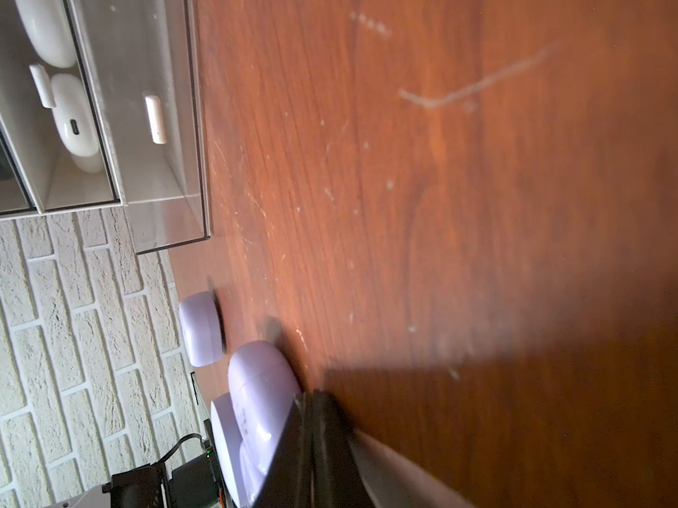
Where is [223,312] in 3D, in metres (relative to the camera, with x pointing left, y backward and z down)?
(0.083, -0.199, 0.039)

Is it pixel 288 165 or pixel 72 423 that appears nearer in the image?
pixel 288 165

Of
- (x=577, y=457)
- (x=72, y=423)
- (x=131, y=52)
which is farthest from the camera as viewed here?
(x=72, y=423)

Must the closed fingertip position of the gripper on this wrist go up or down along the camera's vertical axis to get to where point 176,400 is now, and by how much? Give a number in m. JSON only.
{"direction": "down", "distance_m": 0.268}

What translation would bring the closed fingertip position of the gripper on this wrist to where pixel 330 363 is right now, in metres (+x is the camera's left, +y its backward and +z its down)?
(-0.005, 0.011, -0.019)

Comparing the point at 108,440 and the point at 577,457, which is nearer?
the point at 577,457

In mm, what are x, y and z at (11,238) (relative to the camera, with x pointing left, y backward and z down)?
(619, -487, -26)

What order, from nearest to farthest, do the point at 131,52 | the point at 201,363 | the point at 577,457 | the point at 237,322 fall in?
the point at 577,457 < the point at 131,52 < the point at 237,322 < the point at 201,363

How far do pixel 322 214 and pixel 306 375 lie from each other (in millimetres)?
57

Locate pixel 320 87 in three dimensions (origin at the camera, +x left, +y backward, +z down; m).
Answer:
(0.004, -0.063, -0.035)

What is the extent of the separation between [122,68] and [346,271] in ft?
0.47

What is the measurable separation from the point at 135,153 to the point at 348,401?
16.1cm

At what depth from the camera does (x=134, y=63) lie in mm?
124

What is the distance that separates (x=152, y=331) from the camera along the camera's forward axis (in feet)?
2.02

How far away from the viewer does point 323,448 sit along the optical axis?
0.07 m

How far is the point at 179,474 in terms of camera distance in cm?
38.7

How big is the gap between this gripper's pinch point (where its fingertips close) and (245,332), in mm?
82

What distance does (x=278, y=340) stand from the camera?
0.12 meters

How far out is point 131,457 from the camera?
22.95 inches

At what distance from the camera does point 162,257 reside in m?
0.63

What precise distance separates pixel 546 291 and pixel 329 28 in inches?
2.27

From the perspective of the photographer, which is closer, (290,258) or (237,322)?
(290,258)

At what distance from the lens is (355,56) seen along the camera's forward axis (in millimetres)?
53

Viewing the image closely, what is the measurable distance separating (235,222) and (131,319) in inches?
24.71

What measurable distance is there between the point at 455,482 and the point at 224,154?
5.22 inches

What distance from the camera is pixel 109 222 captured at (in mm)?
577

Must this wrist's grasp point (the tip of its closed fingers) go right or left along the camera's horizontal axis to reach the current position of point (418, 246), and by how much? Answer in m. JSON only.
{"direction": "right", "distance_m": 0.021}
